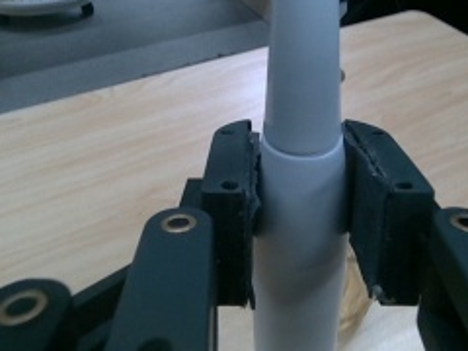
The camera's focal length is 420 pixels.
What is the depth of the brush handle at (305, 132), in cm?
9.2
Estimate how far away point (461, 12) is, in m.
1.308
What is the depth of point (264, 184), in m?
0.092
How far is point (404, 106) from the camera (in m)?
0.472
